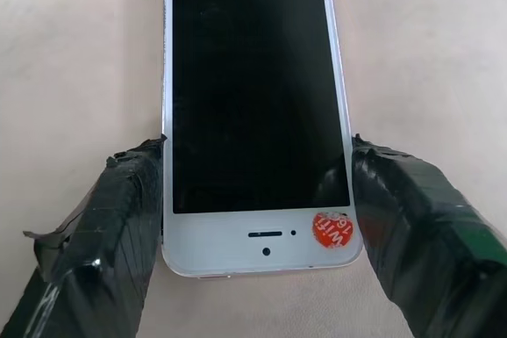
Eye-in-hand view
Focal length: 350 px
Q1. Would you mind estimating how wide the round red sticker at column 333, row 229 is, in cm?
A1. Somewhere near 1.1 cm.

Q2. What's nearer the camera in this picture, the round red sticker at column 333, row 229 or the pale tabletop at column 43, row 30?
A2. The round red sticker, it seems.

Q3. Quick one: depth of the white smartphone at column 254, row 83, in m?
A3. The white smartphone at column 254, row 83 sits about 0.105 m away.

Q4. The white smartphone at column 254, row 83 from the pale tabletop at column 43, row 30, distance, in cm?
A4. The distance is about 7.5 cm.

